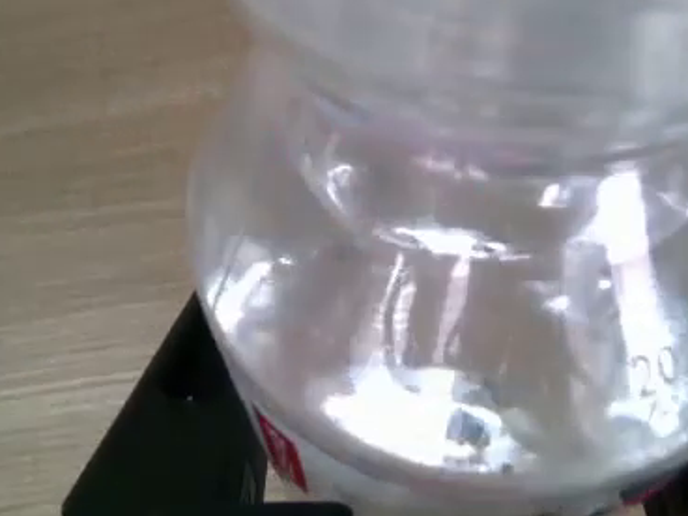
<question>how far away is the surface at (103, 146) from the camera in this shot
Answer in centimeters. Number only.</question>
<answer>27.4</answer>
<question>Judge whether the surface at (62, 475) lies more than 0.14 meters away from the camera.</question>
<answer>yep</answer>
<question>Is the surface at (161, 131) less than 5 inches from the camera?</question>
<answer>nope</answer>
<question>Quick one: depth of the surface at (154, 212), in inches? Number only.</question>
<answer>10.3</answer>
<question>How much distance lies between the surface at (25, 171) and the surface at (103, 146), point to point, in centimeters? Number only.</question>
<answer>3.5</answer>
